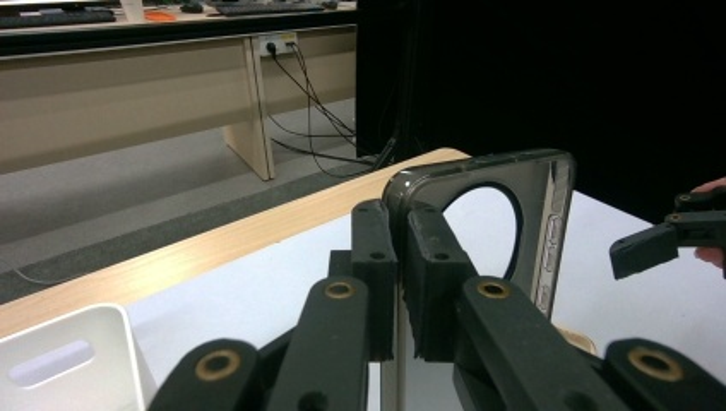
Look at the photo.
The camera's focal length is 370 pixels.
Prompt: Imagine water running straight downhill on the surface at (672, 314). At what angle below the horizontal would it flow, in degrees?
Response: 0

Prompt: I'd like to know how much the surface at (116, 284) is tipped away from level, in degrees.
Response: 1

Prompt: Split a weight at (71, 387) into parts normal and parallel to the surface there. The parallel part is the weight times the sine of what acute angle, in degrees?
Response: 89

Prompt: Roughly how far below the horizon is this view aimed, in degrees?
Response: 34

